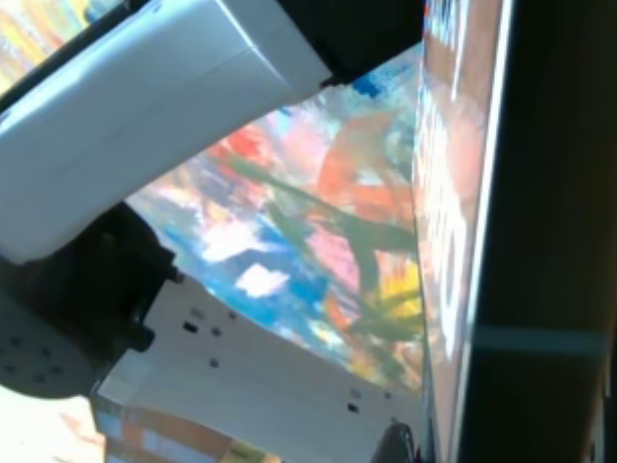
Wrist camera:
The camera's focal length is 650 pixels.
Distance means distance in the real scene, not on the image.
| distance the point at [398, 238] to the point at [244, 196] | 29.1 cm. |
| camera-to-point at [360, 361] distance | 155.7 cm. |
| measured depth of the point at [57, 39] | 104.7 cm. |
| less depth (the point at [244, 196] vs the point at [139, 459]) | The point at [244, 196]. |
